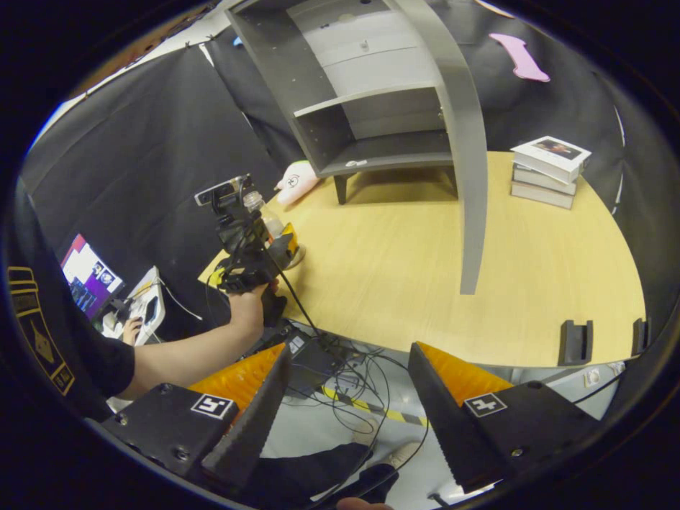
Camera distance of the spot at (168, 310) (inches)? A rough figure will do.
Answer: 37 inches.
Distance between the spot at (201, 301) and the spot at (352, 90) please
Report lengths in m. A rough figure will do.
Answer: 1.33 meters.
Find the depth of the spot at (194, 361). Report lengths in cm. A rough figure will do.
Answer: 25 centimeters.
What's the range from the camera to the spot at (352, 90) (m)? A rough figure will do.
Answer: 0.62 meters.
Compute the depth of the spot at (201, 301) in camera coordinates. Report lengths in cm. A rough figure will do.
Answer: 109 centimeters.
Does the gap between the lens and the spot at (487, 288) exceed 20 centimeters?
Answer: Yes.
